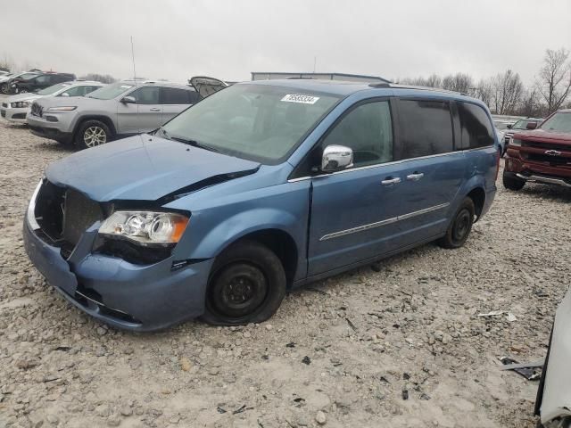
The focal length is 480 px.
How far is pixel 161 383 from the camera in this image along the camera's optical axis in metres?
2.73

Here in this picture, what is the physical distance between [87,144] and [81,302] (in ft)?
26.4

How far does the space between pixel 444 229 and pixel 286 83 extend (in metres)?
2.33

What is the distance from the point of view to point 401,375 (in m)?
3.04

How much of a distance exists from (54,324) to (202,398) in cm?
122

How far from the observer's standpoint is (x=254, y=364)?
117 inches

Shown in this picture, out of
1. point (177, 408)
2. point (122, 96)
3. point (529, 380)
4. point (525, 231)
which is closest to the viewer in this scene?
point (177, 408)

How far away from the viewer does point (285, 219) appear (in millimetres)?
3277

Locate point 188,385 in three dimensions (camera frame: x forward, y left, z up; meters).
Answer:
(2.73, 0.55, -0.98)

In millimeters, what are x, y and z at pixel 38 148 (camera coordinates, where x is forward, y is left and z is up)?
(10391, 5375, 1429)

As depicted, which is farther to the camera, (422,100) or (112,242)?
(422,100)

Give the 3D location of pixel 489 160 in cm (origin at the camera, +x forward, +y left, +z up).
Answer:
(549, -235, 61)

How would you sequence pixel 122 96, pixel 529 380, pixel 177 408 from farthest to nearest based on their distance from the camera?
pixel 122 96, pixel 529 380, pixel 177 408

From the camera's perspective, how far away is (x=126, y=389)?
8.70 ft

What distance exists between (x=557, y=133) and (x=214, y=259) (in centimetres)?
870

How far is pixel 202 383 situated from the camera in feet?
9.05

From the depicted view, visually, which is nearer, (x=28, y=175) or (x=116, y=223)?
(x=116, y=223)

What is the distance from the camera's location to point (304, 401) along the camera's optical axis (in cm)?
270

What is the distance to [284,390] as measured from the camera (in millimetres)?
2781

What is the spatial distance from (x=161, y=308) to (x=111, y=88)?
9296 mm

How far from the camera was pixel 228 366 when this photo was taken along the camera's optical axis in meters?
2.94

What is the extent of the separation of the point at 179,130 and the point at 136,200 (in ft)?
4.77

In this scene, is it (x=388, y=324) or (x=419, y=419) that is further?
(x=388, y=324)
